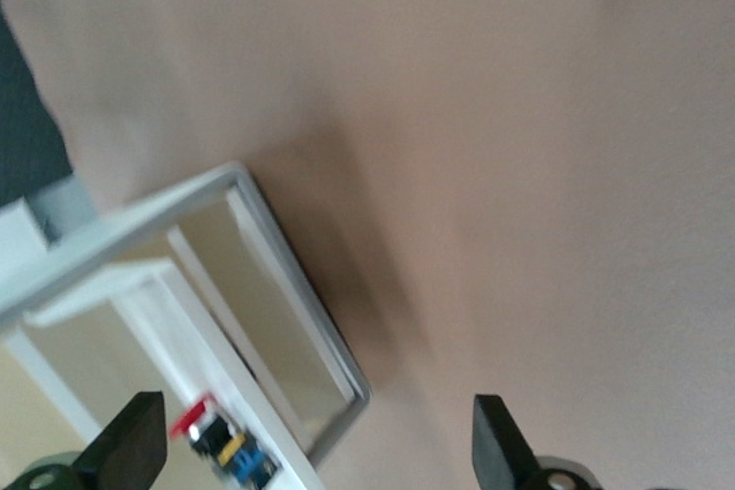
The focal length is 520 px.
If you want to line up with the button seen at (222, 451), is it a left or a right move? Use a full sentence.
In the photo, the button seen at (222, 451) is found to the left of the gripper.

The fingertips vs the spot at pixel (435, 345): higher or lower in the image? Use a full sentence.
The fingertips are lower in the image.

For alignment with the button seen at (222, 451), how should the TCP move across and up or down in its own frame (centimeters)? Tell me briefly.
Move 8.0 cm left and 11.3 cm down.

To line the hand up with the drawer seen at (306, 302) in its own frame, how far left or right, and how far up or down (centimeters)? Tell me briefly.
Shift 3.4 cm left and 4.2 cm down.

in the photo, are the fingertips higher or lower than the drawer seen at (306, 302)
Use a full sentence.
In the photo, the fingertips appear lower than the drawer seen at (306, 302).

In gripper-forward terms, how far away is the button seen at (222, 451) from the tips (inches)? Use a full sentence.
Projected onto the approach axis, the distance from the fingertips to the button seen at (222, 451) comes to 7.5 in.

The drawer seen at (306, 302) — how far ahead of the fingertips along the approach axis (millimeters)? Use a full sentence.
The approach depth from the fingertips to the drawer seen at (306, 302) is about 337 mm.

